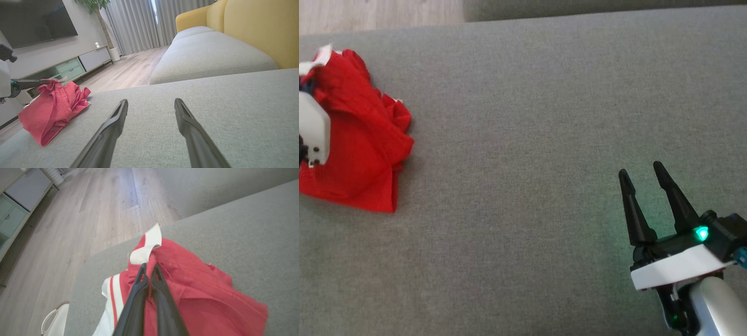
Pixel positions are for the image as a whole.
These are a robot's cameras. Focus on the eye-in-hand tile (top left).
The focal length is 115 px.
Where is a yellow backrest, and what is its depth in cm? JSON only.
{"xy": [261, 28], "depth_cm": 54.2}
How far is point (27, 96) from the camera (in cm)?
148.6
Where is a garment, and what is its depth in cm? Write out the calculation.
Location: (53, 110)
Edges: (26, 129), (75, 83)
Span in pixels = sqrt((75 - 26)^2 + (129 - 83)^2) = 67 px
True span ≈ 18.4 cm
Distance from the camera = focal length * true span / span in pixels = 115 * 18.4 / 67 = 31.6 cm
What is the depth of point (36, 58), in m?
1.792
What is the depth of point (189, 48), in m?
0.749
